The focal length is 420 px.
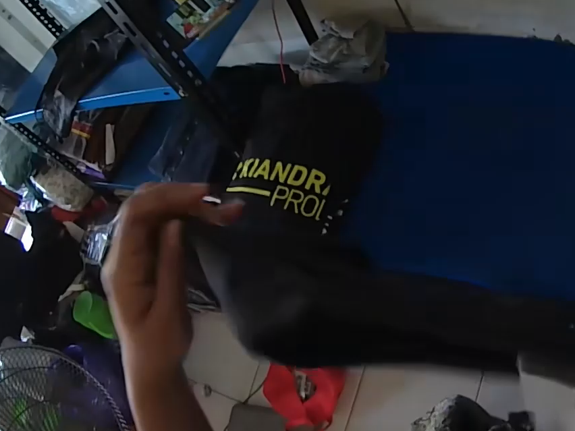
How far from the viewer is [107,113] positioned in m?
1.338

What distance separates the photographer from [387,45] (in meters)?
0.919

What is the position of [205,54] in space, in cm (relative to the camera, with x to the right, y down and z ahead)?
(-16.1, -30.4, 73.5)

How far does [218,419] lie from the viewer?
1.466 meters

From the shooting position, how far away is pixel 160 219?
0.211 meters

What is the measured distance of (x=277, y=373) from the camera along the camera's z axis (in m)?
1.385

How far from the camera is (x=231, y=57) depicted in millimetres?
1153

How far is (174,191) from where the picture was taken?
0.677 ft

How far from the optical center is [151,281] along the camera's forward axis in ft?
0.730

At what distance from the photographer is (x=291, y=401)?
1359 millimetres
